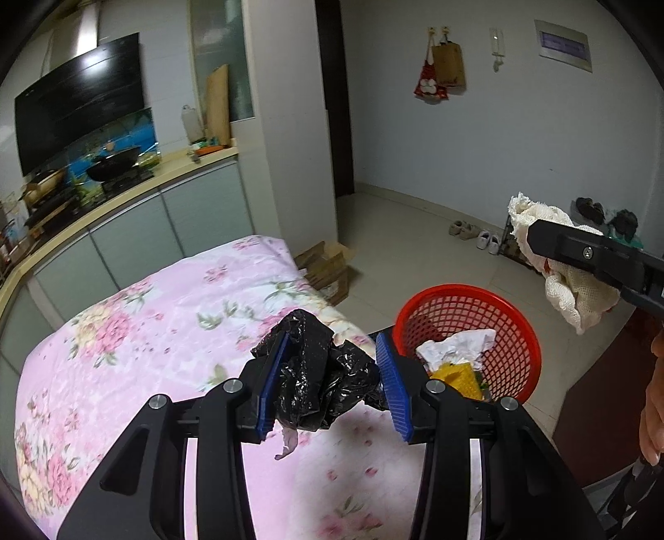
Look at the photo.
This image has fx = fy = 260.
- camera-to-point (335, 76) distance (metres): 1.7
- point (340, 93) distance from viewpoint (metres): 1.9
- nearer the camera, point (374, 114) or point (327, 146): point (327, 146)
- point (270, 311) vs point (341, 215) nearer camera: point (270, 311)
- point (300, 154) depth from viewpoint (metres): 1.0
